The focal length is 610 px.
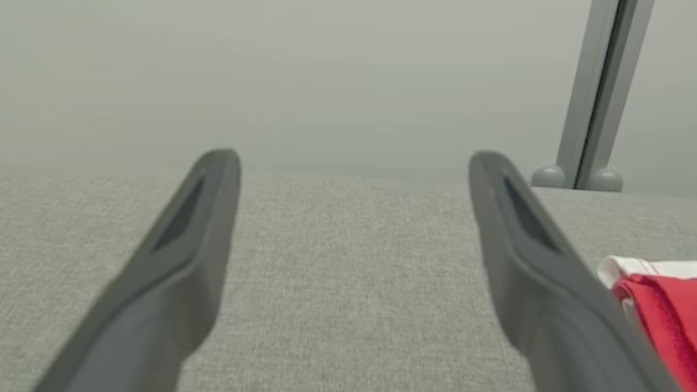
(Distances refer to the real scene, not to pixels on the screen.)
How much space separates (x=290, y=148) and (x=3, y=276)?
0.437 meters

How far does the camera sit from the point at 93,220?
378 millimetres

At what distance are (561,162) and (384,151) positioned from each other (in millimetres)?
218

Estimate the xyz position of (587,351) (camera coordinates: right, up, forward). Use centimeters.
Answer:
(2.7, -1.8, 6.9)

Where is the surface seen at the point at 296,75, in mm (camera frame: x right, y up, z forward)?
(-59, 139, 688)

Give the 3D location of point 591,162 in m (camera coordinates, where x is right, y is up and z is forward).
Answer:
(0.301, 0.042, 0.733)

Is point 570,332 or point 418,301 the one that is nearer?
point 570,332

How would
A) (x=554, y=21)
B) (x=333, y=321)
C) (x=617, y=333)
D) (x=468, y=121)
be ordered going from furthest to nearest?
(x=468, y=121) > (x=554, y=21) > (x=333, y=321) > (x=617, y=333)

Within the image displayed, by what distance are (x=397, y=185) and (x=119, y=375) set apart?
14.74 inches

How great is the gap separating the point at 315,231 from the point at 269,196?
0.190 feet

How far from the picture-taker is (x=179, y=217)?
0.091m

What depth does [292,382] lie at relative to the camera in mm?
267

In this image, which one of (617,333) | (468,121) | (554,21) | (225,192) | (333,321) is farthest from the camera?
(468,121)

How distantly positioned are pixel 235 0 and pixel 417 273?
0.437 metres

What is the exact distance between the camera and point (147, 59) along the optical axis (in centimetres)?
69.1

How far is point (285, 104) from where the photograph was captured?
27.86 inches

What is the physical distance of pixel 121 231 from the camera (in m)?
0.367

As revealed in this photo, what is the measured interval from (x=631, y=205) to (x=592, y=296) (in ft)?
1.268

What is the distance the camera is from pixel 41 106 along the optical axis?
0.729m

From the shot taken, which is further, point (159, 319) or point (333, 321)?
point (333, 321)

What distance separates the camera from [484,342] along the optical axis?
0.945 ft

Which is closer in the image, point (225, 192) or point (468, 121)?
point (225, 192)

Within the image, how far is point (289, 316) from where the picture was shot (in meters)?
0.301
